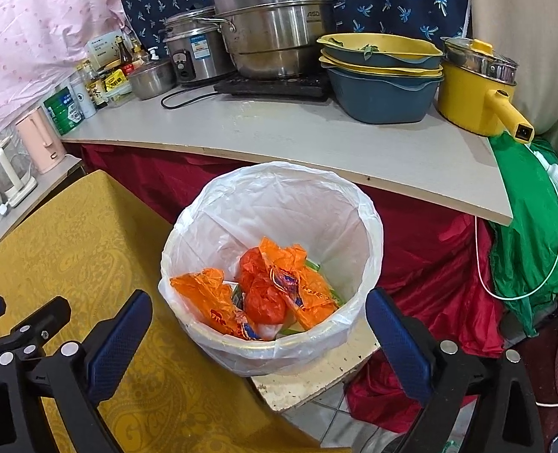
**For the log: distance between the white bag at pixel (343, 196) and the yellow patterned table at pixel (57, 256) (metres)?**
0.473

**need distance the spot at (222, 422) to the white counter at pixel (300, 131)
In metres, please.**
0.424

**How much distance separates the camera from the white counter at pixel (300, 131) (metres)?**
0.428

**What's the camera depth reading for the white bag at pixel (343, 196) (metres)?**
0.331

